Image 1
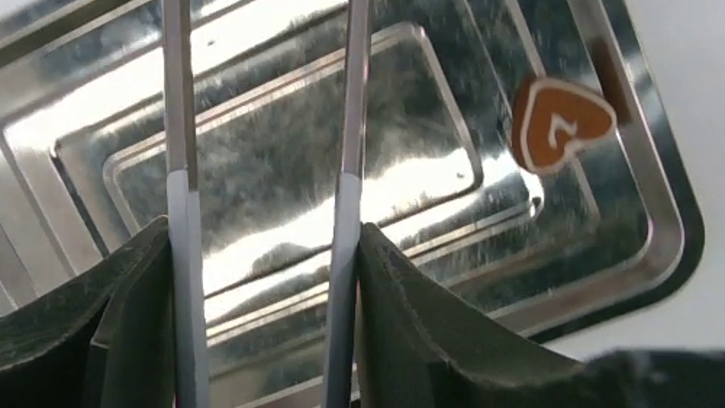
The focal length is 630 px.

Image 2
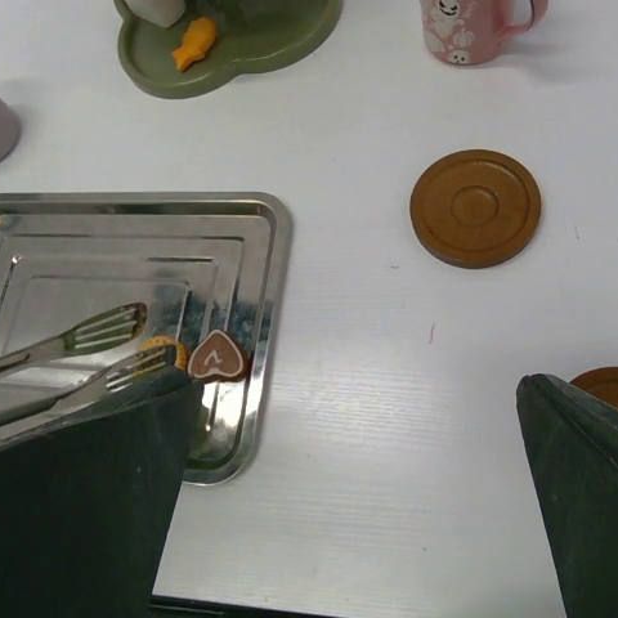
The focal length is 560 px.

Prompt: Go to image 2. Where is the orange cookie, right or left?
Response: Left.

